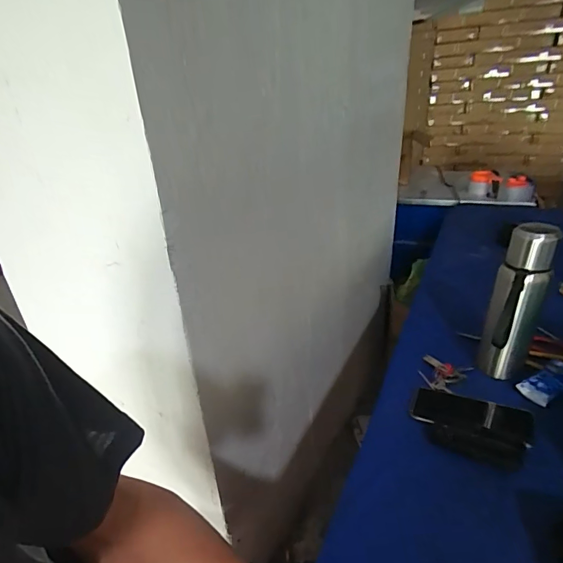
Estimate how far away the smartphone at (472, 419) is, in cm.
59.7
